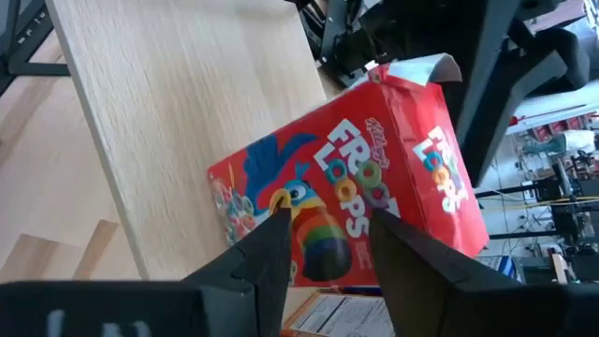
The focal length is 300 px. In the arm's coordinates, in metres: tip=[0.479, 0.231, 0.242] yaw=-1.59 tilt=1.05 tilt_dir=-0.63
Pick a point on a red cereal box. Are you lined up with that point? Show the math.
Red cereal box: at (356, 188)
Where the gripper would land if it went straight down: (315, 227)
Error right in the picture ≈ 0.002 m
Error up in the picture ≈ 0.011 m
Picture right, in the arm's axes = (cos(yaw), sin(yaw)) = (cos(-1.59), sin(-1.59)) = (-0.019, -1.000)
Picture up, in the arm's axes = (-sin(yaw), cos(yaw)) = (1.000, -0.019)
Move = error right * picture right + error up * picture up = 0.002 * (-0.019, -1.000) + 0.011 * (1.000, -0.019) = (0.011, -0.002) m
Target = tip + move = (0.479, 0.231) + (0.011, -0.002) = (0.490, 0.229) m
Distance to move = sqrt(0.011^2 + (-0.002)^2) = 0.011 m
Lined up (within 0.02 m)? 0.011 < 0.02, so yes
